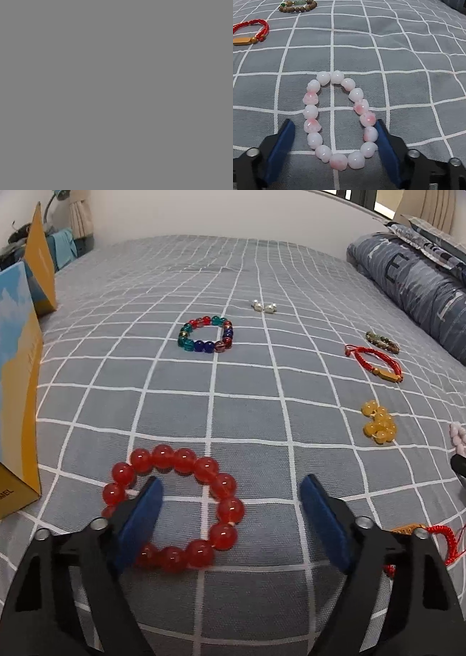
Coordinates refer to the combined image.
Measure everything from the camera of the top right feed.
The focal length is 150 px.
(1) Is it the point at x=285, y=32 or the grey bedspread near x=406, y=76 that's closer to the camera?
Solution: grey bedspread near x=406, y=76
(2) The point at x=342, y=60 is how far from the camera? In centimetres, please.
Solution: 14.9
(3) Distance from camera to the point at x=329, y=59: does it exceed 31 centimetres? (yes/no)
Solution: No.
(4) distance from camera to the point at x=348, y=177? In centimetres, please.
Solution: 9.1
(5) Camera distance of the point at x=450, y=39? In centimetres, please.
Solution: 19.4
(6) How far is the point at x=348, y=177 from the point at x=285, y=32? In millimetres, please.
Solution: 172
